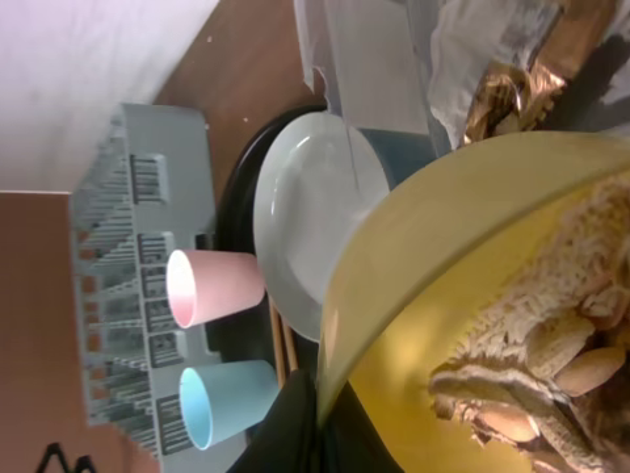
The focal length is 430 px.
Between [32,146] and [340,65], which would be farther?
[32,146]

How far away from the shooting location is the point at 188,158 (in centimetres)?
54.1

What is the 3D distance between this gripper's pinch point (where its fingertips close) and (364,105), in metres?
0.164

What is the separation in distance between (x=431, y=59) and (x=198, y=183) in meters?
0.367

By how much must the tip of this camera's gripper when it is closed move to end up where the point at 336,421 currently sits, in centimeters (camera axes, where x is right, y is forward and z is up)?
(0.3, -2.6, 0.5)

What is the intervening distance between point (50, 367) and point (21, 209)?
1.292 ft

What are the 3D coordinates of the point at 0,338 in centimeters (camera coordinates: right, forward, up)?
(-71.5, 96.3, -23.1)

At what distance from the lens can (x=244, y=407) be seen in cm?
40.2

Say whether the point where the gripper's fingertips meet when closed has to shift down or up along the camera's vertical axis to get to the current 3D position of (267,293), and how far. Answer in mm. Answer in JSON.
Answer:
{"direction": "down", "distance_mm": 26}

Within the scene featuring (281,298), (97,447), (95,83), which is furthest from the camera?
(97,447)

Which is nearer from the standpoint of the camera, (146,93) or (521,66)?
(521,66)

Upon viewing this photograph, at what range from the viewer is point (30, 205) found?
1.067 meters

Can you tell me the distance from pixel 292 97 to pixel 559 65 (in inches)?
10.31

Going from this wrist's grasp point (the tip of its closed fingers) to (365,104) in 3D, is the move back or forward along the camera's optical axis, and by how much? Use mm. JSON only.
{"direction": "forward", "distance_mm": 126}

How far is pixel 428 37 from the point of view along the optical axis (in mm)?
256

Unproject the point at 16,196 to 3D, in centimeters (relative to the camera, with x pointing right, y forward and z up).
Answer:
(-74.1, 105.0, 10.0)

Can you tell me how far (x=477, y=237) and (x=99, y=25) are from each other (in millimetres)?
613

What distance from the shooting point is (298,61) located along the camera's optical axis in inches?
15.67

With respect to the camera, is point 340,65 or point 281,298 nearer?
point 340,65

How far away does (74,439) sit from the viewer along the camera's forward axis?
1005 mm

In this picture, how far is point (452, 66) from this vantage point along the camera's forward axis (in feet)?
0.762

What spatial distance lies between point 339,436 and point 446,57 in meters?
0.224

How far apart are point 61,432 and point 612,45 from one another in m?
1.209

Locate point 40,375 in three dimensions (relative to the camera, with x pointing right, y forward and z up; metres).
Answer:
(-0.643, 0.990, -0.324)

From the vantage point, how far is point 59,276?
107.0 centimetres

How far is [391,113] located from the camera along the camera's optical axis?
0.235m

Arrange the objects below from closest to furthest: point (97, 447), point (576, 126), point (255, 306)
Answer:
point (576, 126), point (255, 306), point (97, 447)
